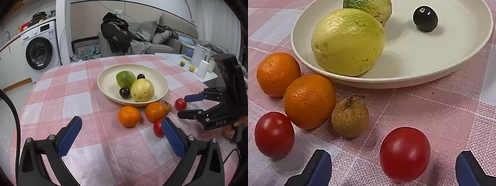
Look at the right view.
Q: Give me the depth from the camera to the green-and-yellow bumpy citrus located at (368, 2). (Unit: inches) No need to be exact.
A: about 8in
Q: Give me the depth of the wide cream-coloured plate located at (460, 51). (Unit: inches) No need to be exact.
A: about 7in
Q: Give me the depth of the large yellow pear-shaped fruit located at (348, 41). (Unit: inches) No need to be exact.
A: about 6in
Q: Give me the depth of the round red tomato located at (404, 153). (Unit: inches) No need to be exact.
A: about 4in
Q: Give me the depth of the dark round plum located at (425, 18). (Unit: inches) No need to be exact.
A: about 8in
